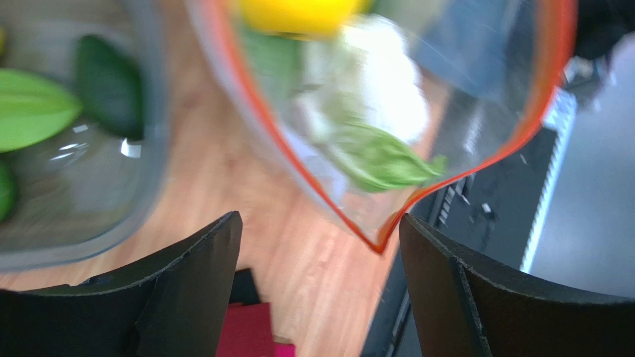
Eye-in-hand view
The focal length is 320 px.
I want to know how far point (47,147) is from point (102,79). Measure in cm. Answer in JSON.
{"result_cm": 10.5}
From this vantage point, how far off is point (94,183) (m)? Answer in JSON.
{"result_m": 0.311}
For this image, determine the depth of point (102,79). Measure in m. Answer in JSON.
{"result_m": 0.264}
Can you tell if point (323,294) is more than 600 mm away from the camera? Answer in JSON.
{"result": false}
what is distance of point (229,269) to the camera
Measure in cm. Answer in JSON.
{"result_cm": 13.0}
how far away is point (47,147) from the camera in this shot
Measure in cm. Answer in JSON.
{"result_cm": 30.6}
